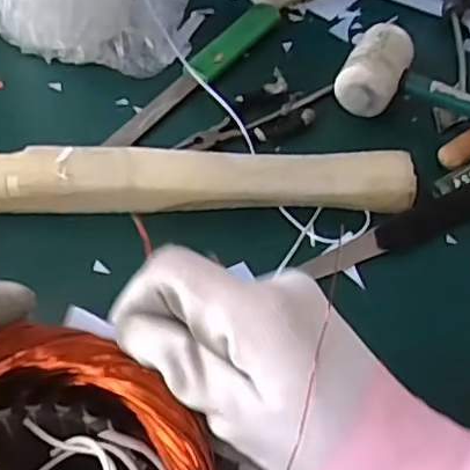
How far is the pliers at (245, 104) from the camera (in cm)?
51.9
